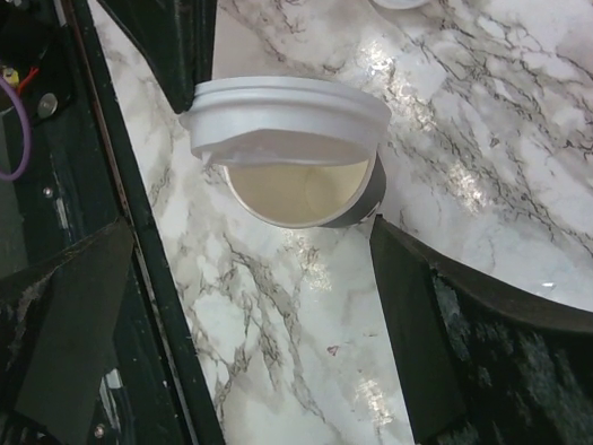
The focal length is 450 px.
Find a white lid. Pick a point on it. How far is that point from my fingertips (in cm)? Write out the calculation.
Where the fingertips would meet: pixel (249, 235), depth ≈ 14.9 cm
White lid: pixel (260, 120), depth ≈ 15.6 cm
Forward = object depth - fingertip depth = 15.6 - 14.9 = 0.7 cm
Right of the fingertips ≈ 0.4 cm
Down from the fingertips ≈ -3.9 cm
Straight-line distance = √(forward² + right² + down²) = √(0.7² + 0.4² + (-3.9)²) = 4.0 cm
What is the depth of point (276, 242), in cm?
35.3
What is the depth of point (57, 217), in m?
0.459
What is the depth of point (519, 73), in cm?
30.5
